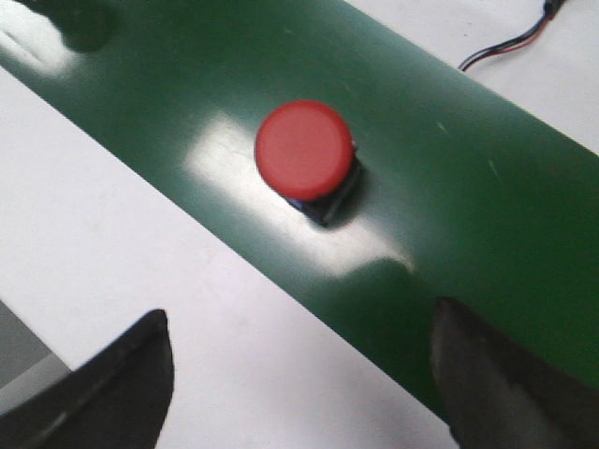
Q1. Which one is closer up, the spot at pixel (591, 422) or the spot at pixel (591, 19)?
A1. spot at pixel (591, 422)

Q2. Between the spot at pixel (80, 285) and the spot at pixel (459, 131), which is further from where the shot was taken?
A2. spot at pixel (80, 285)

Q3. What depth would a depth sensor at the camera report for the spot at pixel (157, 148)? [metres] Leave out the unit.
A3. 0.263

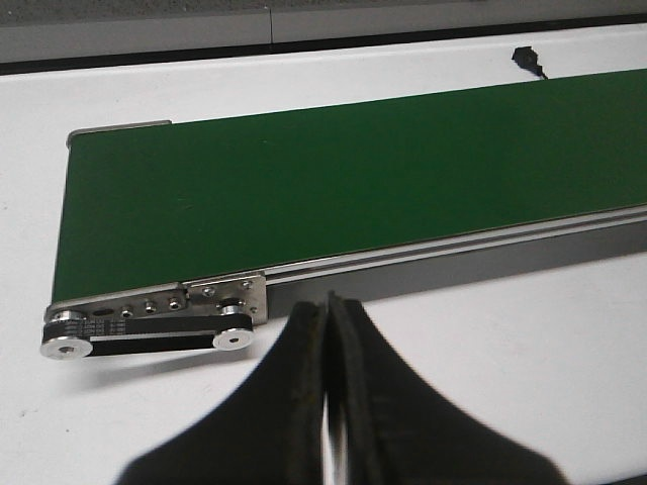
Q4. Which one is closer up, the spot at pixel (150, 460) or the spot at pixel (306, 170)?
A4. spot at pixel (150, 460)

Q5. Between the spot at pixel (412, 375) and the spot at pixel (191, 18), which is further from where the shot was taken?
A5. spot at pixel (191, 18)

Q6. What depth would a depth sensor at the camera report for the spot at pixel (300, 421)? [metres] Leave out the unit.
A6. 0.070

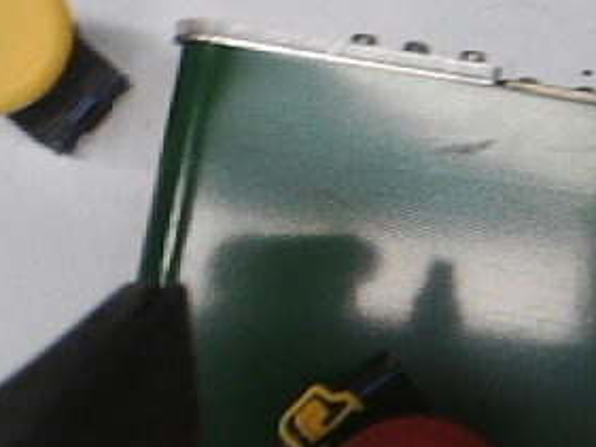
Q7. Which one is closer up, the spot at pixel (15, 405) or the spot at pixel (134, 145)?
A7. spot at pixel (15, 405)

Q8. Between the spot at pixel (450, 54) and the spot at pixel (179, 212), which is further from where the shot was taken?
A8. spot at pixel (450, 54)

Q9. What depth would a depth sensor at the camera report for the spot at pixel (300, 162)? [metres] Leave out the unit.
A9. 0.250

